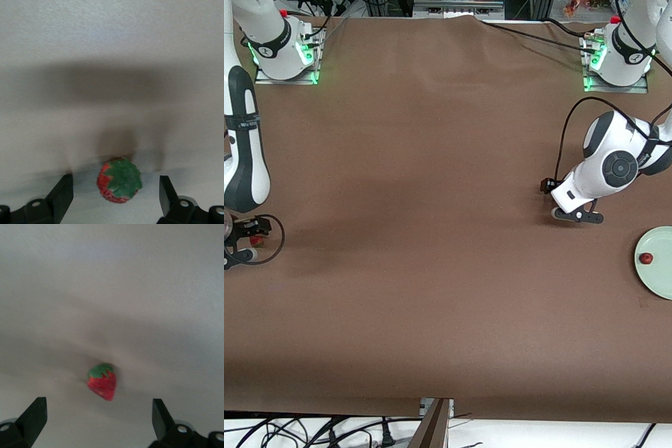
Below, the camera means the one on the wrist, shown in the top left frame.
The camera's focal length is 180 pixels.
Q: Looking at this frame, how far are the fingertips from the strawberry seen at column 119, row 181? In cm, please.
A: 4.4 cm.
